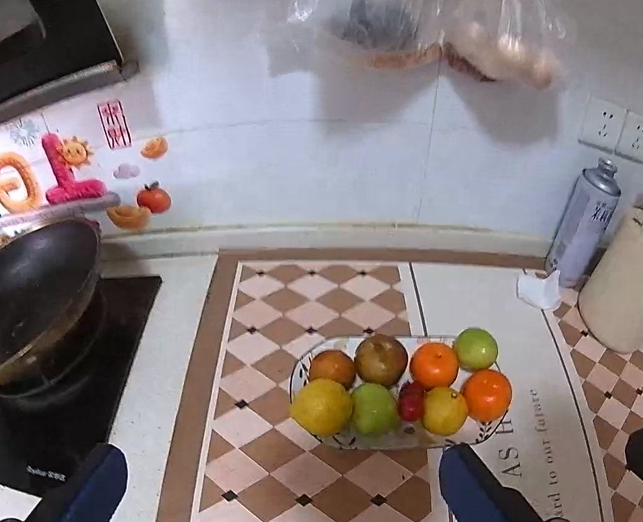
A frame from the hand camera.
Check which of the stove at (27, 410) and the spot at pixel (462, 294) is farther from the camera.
the spot at pixel (462, 294)
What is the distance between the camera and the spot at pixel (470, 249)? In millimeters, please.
681 mm
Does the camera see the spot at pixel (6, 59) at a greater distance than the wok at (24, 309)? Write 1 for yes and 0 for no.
0
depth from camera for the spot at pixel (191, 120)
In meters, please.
0.522 m
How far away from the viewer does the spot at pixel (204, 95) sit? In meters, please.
0.498 m
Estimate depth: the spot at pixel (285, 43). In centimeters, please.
45.3 cm
